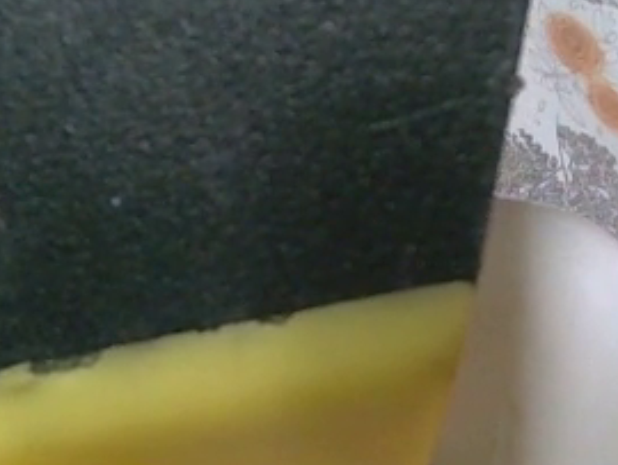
How far is the point at 552,248 located from the point at 479,349? Give it in centimetres.
=> 1.1 cm.
Say which is nearer to the lens: the point at 479,349 or the point at 415,76.
a) the point at 415,76 b) the point at 479,349
=> a
what's the real distance the point at 539,239 to the point at 214,30
a) 4.0 cm b) 2.3 cm
=> a
